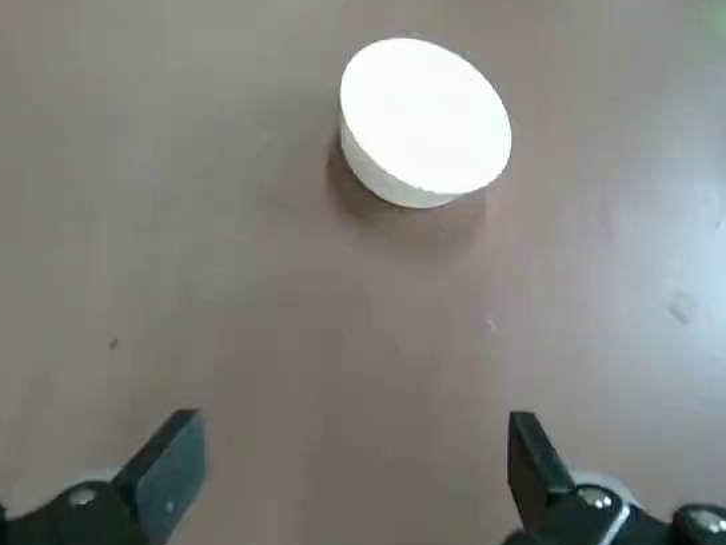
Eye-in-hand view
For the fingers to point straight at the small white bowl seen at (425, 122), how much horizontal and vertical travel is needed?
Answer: For the TCP to aim directly at the small white bowl, the required in-plane correction is 3.2 centimeters right and 11.5 centimeters up.
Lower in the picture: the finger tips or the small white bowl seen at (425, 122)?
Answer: In the picture, the finger tips appear lower than the small white bowl seen at (425, 122).
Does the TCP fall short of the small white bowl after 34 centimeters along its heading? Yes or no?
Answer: No
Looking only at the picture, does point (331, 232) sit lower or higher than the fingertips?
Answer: Point (331, 232) is higher in the picture.
